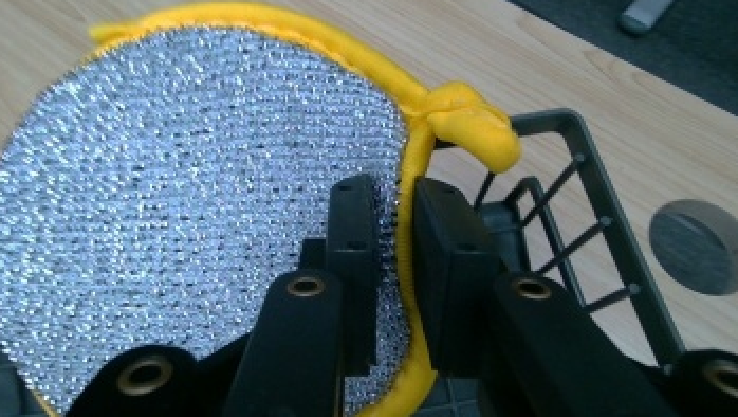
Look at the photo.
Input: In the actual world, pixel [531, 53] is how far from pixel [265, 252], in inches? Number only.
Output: 9.6
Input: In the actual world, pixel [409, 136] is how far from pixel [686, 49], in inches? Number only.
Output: 53.2
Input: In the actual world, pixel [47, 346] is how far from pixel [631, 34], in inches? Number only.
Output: 53.9
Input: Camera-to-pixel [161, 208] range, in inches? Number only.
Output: 3.8
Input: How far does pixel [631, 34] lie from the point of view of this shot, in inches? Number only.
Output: 45.6
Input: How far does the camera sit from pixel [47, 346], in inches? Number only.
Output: 3.8
